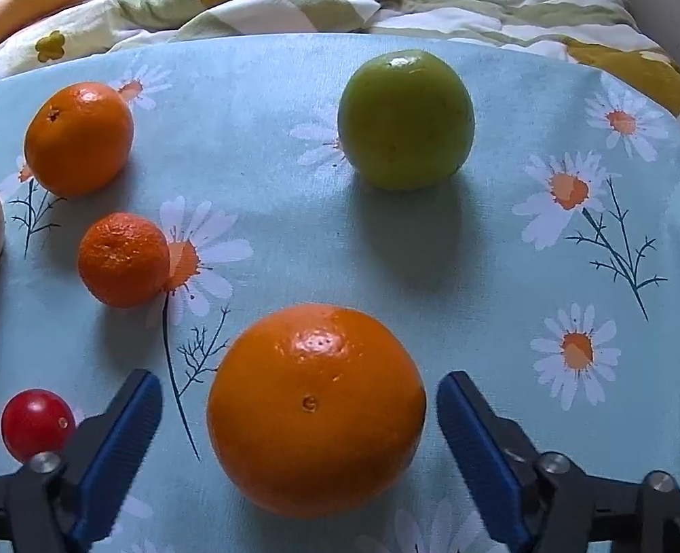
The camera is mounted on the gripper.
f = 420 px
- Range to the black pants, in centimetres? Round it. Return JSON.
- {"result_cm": null}
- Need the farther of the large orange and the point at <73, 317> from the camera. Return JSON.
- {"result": "point at <73, 317>"}
